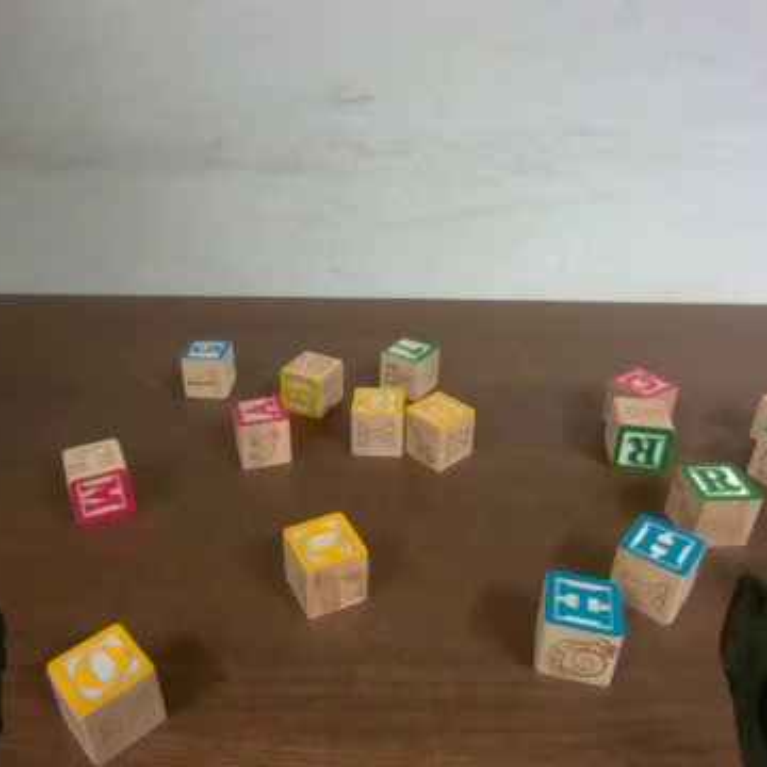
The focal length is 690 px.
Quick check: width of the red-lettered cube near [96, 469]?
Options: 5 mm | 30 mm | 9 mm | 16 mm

30 mm

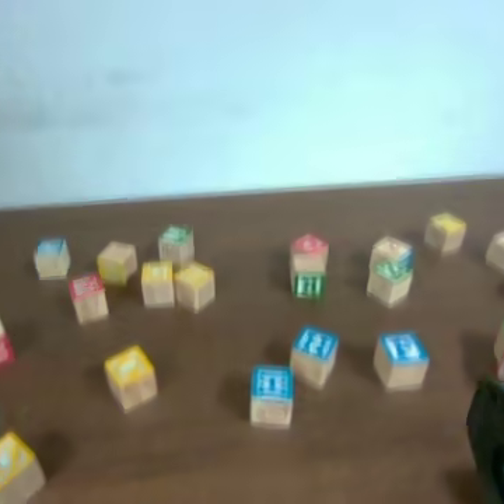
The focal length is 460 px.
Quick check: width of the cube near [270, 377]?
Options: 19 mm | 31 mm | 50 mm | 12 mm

31 mm

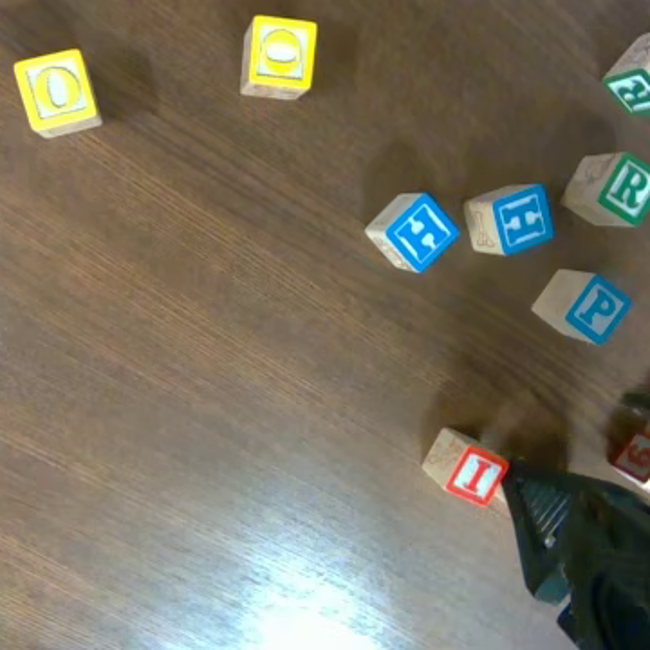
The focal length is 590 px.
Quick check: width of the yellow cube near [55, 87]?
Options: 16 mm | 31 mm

31 mm

